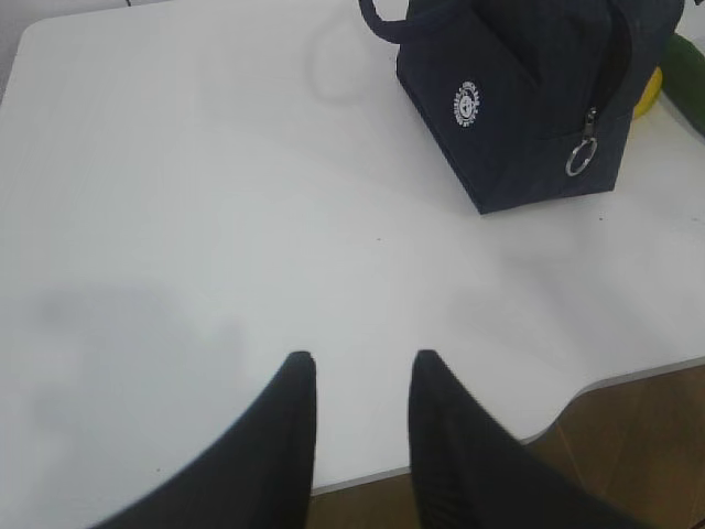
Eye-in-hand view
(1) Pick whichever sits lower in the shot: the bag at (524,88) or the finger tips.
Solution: The finger tips.
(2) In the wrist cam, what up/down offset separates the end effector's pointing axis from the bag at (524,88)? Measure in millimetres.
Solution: Up by 42 mm.
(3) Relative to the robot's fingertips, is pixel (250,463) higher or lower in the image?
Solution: Lower.
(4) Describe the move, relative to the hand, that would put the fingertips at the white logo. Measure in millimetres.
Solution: Right by 90 mm, then up by 23 mm, then forward by 367 mm.
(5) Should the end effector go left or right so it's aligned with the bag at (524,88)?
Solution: Right.
